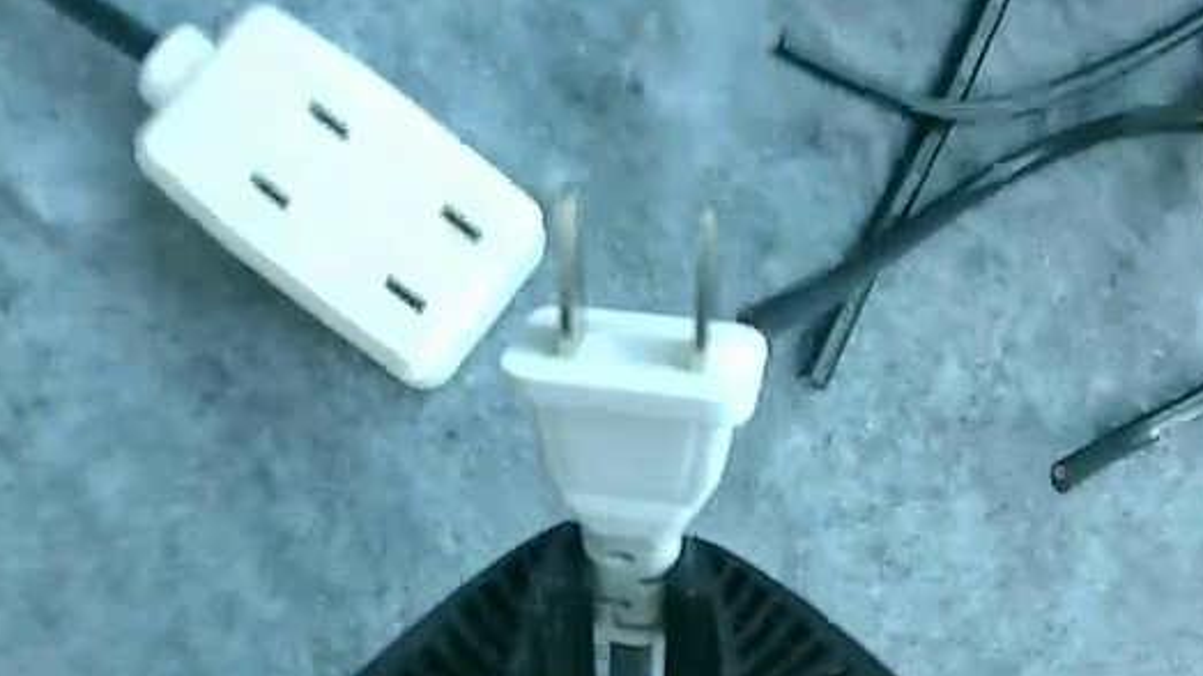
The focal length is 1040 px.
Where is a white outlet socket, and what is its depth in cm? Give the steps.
Location: (339, 194)
Opposite edges: (159, 50), (499, 314)
Size in pixels = sqrt((499 - 159)**2 + (314 - 50)**2) = 430 px
True size ~ 5.7 cm
Distance from the camera = focal length * true size / size in pixels = 1040 * 5.7 / 430 = 13.8 cm
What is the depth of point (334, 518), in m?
0.15
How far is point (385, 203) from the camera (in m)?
0.14
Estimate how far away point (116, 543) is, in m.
0.15
